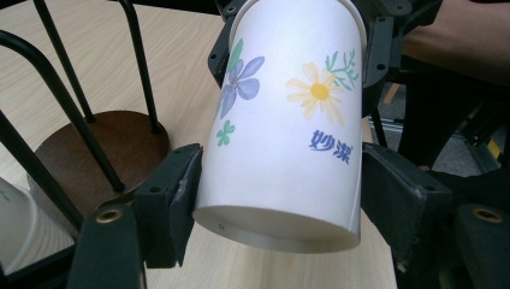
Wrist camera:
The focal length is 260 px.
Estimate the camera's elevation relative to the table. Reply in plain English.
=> The camera is 178 millimetres above the table.
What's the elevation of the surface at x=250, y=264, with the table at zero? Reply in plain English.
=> Relative to the table, the height of the surface at x=250, y=264 is 0 millimetres.
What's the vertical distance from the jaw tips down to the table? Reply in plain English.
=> The tool tip's height over the table is 93 millimetres.
